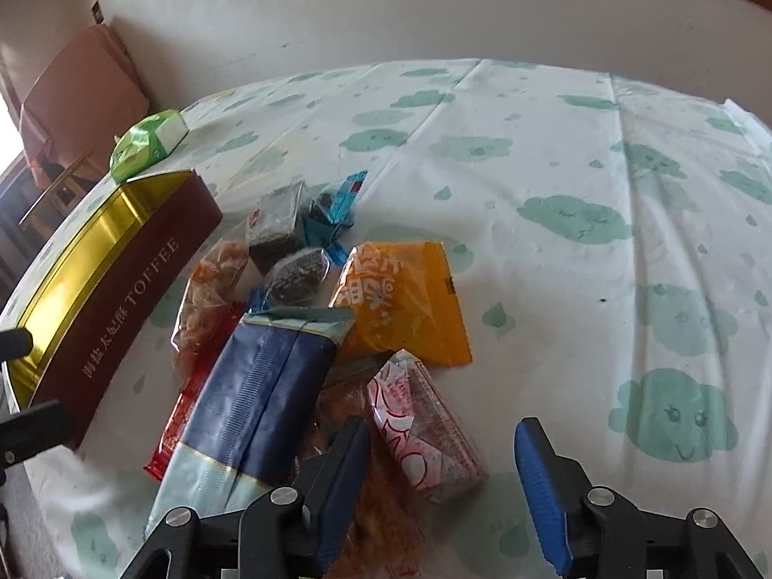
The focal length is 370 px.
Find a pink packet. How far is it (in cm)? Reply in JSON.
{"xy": [420, 430], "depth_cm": 10.4}
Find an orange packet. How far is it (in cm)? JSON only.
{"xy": [397, 287], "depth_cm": 15.1}
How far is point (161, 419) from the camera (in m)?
0.143
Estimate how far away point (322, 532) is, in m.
0.064
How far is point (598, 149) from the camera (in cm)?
28.7
